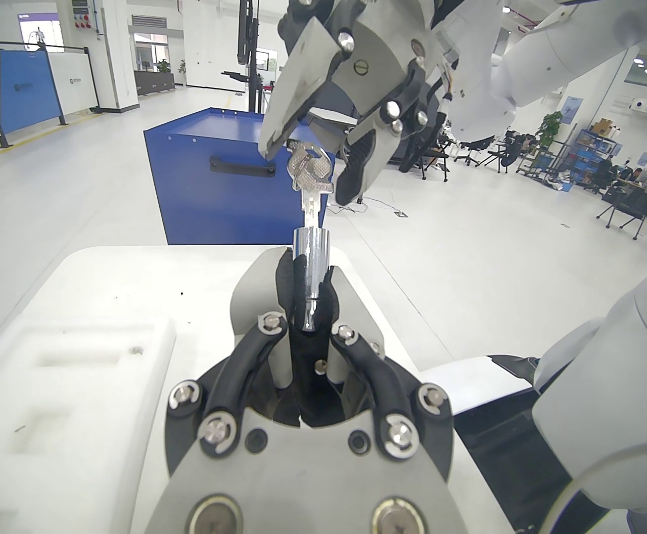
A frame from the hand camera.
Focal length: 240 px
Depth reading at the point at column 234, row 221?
Approximately 0.598 m.

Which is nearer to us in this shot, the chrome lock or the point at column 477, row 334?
The chrome lock.

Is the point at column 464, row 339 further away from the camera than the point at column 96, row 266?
Yes.

